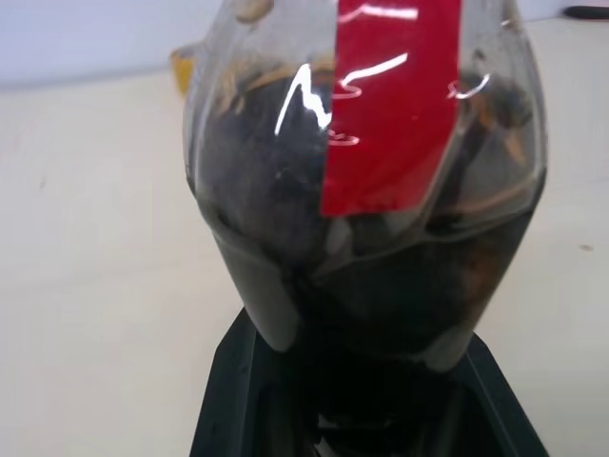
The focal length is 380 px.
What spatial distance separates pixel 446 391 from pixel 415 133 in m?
0.044

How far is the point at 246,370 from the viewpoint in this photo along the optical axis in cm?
6.3

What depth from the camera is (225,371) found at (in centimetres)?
6.4

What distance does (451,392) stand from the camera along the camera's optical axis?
0.064m

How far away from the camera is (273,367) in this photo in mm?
64

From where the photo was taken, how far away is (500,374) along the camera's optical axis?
66 millimetres

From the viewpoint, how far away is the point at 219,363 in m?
0.066

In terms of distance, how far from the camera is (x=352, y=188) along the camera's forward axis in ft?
0.176

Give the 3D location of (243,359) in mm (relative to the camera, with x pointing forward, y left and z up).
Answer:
(65, 11, -23)

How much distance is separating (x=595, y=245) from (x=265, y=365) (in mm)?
166

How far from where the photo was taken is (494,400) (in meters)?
0.061

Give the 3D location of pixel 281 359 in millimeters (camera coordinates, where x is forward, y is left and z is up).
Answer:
(65, 4, -23)

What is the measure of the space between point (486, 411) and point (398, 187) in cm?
3.8

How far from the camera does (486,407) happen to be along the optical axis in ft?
0.193

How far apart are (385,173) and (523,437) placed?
1.78 inches

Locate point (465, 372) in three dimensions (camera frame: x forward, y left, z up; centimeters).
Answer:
(6.6, -2.9, -2.5)
